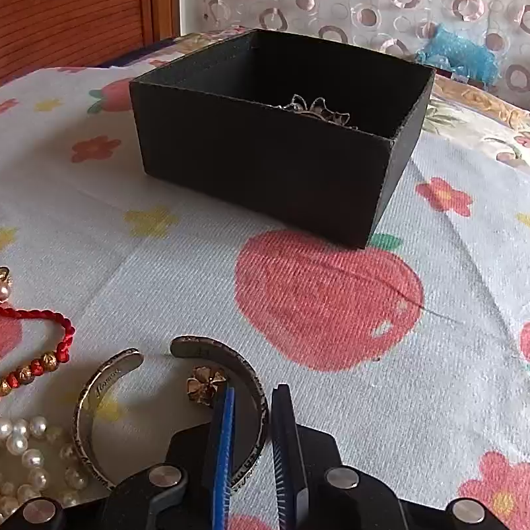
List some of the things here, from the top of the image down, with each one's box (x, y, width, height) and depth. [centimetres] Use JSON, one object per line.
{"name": "black box", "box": [130, 30, 304, 218], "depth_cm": 16.5}
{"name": "silver jewelry", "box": [279, 94, 71, 33], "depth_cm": 23.7}

